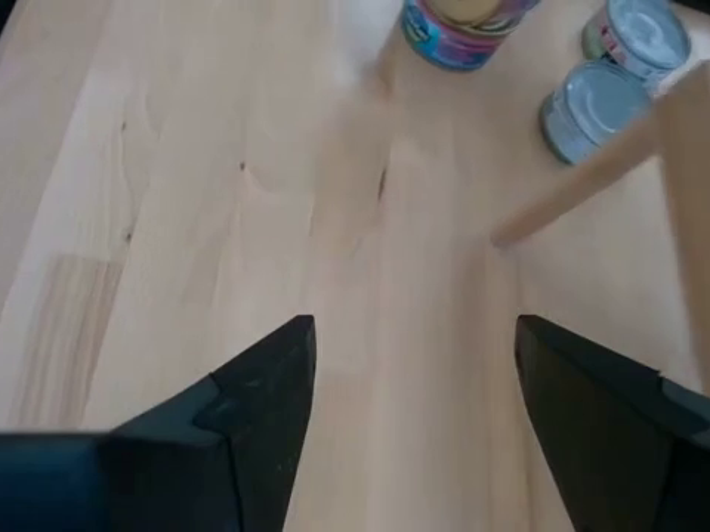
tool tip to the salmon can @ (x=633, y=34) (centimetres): 40
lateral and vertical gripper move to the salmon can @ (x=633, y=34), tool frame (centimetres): right: 20, up: 10
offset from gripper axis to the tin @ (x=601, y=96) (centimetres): right: 16, up: 5
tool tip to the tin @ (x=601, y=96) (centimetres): 33
